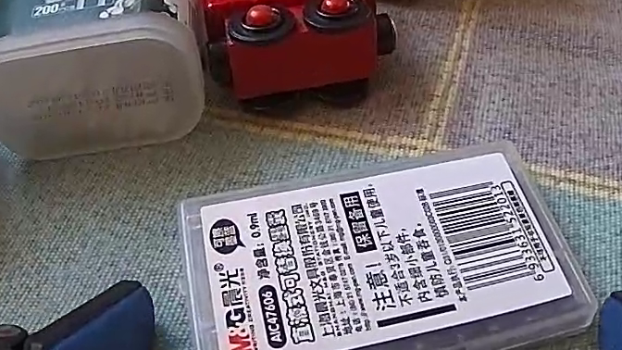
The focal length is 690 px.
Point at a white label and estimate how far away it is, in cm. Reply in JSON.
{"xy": [327, 268], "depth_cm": 15.1}
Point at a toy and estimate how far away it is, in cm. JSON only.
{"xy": [286, 27], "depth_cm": 18.4}
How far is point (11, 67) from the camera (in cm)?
16.0
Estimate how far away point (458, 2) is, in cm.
24.5
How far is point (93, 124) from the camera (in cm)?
17.8
